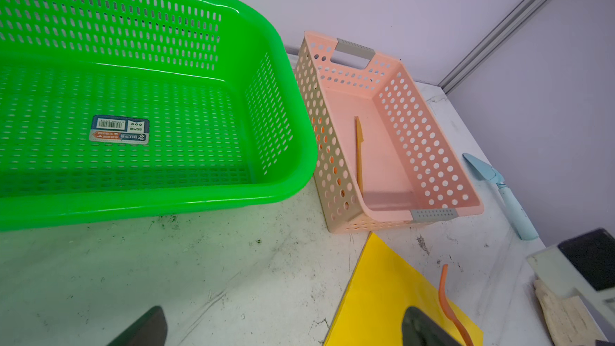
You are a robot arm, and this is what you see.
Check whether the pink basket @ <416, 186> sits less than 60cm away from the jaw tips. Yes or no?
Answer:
Yes.
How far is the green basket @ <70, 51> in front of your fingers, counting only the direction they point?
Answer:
25.0cm.
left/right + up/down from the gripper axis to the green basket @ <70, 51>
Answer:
Left 24.5cm / up 9.7cm.
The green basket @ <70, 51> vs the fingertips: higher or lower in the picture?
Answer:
Higher.
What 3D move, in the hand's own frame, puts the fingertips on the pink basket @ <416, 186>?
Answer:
Right 22.7cm / down 9.2cm / forward 29.5cm.
